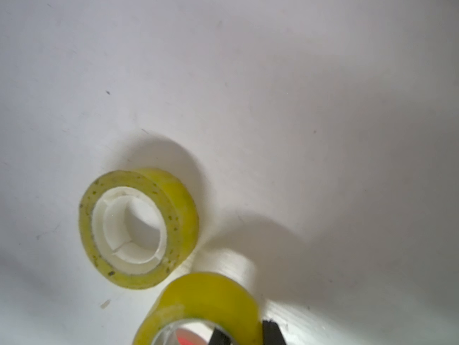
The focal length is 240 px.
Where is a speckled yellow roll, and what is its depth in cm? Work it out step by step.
Position in the image: (151, 184)
Edge pixels: (134, 170), (144, 288)
Apparent span = sqrt((144 - 134)**2 + (288 - 170)**2) = 118 px
Real span ~ 4.7 cm
Distance = focal length * real span / apparent span = 240 * 4.7 / 118 = 9.6 cm
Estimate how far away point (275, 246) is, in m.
0.102
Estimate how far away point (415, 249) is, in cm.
9.1
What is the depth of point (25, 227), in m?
0.129
